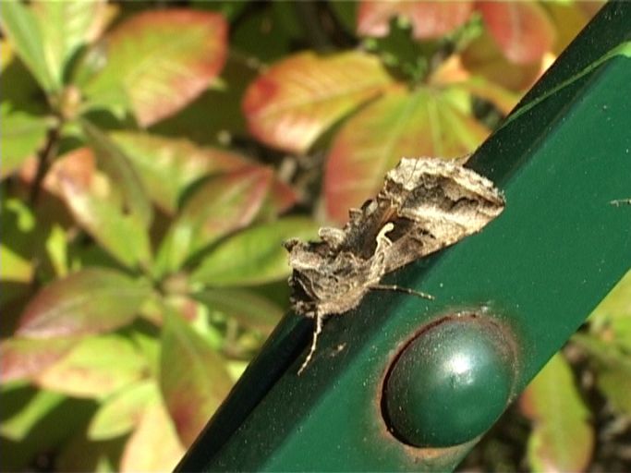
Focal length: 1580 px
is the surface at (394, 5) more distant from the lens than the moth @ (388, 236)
Yes.
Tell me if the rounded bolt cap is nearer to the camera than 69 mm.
No.
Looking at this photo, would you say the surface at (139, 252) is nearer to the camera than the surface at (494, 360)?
No.
